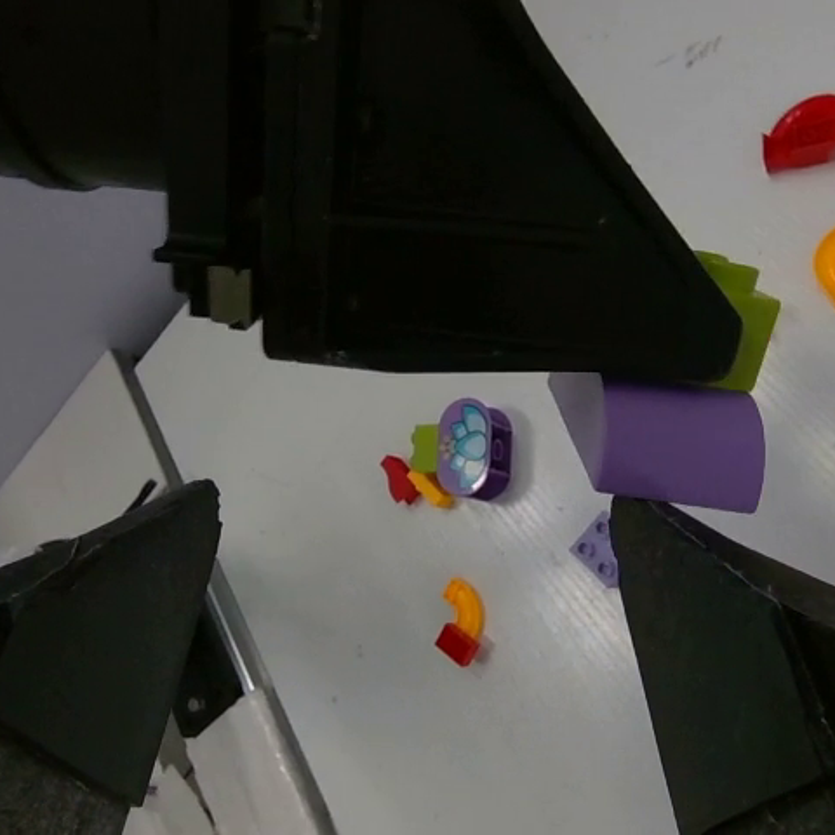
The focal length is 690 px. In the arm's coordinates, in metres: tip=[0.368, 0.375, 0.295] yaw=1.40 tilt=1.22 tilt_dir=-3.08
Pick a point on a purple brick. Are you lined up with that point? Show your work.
Purple brick: at (675, 444)
Where the gripper would land, going straight down: (697, 564)
Error right in the picture ≈ 0.056 m (as if seen from straight overhead; perspective puts the point's pixel left of the landing spot)
Error up in the picture ≈ 0.006 m
Picture right, in the arm's axes = (cos(yaw), sin(yaw)) = (cos(1.40), sin(1.40)) = (0.170, 0.985)
Picture up, in the arm's axes = (-sin(yaw), cos(yaw)) = (-0.985, 0.170)
Move = error right × picture right + error up × picture up = 0.056 × (0.170, 0.985) + 0.006 × (-0.985, 0.170) = (0.004, 0.056) m
New position = tip + move = (0.368, 0.375) + (0.004, 0.056) = (0.372, 0.431) m
Distance to move = √(0.004² + 0.056²) = 0.056 m
Lined up (within 0.02 m)? 0.056 ≥ 0.02, so no
